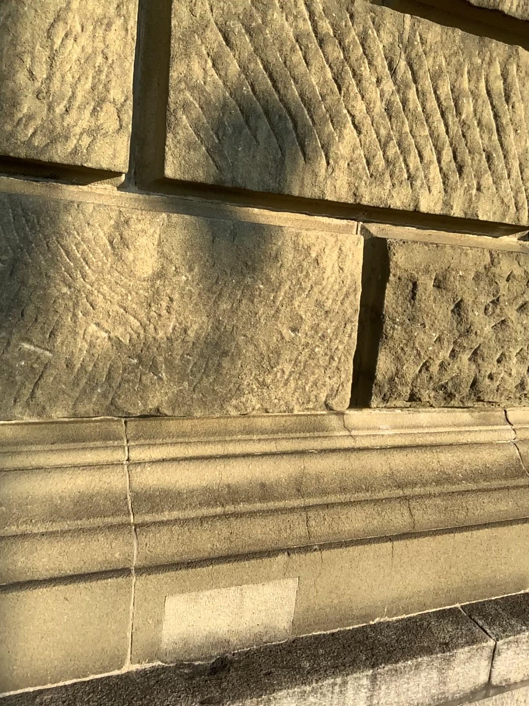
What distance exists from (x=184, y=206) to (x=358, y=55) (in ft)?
1.71

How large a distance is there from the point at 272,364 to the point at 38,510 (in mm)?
593

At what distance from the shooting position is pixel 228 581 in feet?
4.32

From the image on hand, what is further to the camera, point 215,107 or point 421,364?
point 421,364

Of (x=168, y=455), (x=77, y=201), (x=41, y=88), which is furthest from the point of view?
(x=168, y=455)

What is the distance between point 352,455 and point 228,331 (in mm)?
507

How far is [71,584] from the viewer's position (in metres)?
1.17

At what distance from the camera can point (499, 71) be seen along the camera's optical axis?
1.49 metres

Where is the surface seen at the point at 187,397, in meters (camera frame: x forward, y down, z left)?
(1.31, 0.12, 0.17)

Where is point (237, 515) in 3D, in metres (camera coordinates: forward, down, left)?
(1.34, 0.39, 0.06)

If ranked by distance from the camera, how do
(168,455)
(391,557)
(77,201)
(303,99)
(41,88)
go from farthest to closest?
(391,557), (168,455), (303,99), (77,201), (41,88)

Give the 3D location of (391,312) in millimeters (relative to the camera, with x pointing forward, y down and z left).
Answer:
(1493, -85, -325)

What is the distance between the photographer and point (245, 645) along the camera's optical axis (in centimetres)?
136

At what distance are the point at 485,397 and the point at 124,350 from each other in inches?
40.6

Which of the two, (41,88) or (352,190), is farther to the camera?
(352,190)

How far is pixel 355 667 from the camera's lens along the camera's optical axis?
4.40ft

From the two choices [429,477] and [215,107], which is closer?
[215,107]

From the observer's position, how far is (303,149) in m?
1.31

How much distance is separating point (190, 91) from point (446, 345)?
91 cm

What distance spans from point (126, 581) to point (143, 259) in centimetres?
67

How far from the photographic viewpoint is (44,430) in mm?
1277

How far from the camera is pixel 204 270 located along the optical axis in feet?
4.22

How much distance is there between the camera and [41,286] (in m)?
1.15
